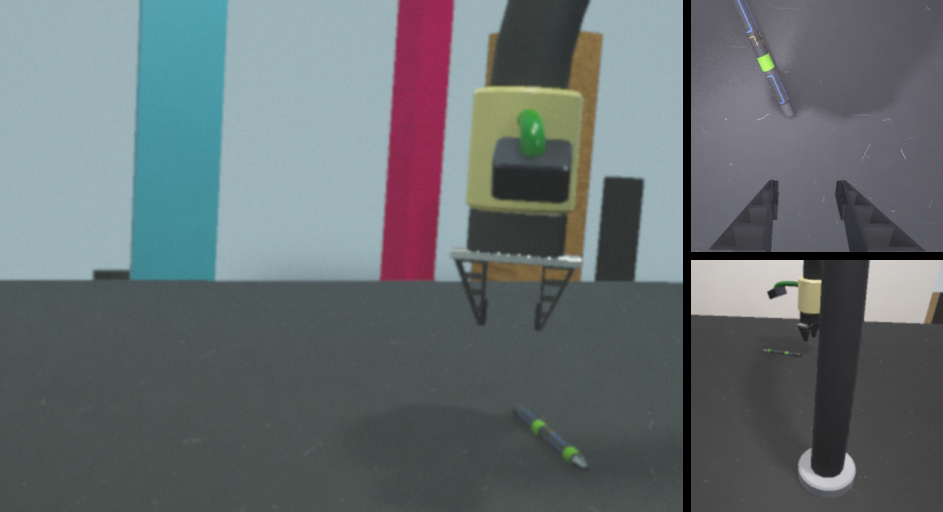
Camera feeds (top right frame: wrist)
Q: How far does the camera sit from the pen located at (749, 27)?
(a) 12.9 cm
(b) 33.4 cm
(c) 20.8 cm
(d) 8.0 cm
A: a
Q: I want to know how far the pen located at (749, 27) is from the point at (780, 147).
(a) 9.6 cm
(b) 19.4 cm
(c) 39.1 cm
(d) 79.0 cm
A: a
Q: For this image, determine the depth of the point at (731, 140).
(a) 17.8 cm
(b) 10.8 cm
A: a
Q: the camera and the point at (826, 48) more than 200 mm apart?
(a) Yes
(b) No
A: b
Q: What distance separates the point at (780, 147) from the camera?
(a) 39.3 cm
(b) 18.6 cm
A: b
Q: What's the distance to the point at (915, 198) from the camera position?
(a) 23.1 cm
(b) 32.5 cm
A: a
